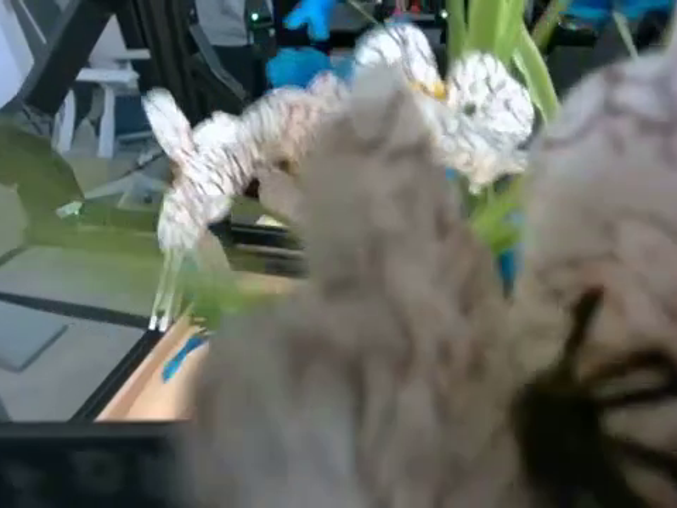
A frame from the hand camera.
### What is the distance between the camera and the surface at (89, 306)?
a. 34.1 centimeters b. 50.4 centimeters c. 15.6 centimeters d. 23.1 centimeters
b

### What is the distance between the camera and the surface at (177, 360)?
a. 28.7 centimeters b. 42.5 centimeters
b

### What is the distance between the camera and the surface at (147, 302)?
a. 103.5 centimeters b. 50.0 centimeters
b

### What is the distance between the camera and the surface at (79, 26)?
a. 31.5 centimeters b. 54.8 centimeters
b

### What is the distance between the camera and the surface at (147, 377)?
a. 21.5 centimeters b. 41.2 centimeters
b

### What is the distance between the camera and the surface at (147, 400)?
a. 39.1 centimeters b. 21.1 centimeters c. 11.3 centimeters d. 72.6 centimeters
a

